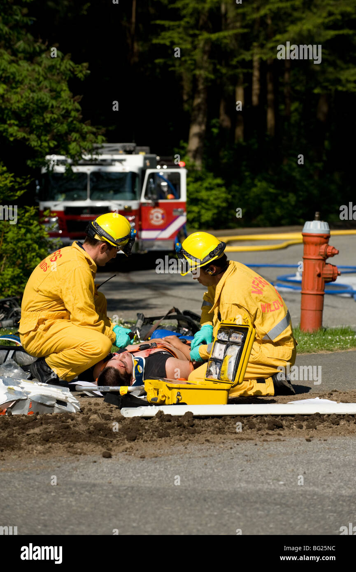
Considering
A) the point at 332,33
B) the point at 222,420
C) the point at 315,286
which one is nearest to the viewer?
the point at 222,420

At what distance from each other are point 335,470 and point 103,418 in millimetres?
1651

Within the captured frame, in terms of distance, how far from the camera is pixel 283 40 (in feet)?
107

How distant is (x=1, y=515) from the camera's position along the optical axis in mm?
3701

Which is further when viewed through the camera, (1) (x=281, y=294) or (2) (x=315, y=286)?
(1) (x=281, y=294)

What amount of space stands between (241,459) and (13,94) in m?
9.66

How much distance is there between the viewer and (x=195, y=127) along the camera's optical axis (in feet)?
101

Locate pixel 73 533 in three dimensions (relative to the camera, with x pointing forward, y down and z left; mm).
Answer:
(3490, 1109, 466)

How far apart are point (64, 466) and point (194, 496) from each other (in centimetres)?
85

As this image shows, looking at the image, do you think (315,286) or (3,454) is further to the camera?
(315,286)

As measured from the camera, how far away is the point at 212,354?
18.2ft

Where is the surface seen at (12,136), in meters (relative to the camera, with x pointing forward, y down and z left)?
(12.42, -2.37, 2.63)

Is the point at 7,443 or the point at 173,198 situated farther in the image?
the point at 173,198

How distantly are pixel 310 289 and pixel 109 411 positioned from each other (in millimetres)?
3828

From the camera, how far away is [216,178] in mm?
31453

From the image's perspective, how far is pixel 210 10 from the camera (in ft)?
103

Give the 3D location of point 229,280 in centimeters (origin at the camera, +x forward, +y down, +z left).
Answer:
(573, -4, -38)

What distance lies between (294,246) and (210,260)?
62.1 ft

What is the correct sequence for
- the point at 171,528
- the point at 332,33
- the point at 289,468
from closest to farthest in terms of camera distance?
1. the point at 171,528
2. the point at 289,468
3. the point at 332,33

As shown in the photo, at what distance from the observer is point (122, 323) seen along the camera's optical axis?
9.38 meters

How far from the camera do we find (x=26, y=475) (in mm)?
4250

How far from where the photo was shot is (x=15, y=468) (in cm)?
438

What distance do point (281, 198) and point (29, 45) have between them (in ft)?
68.8
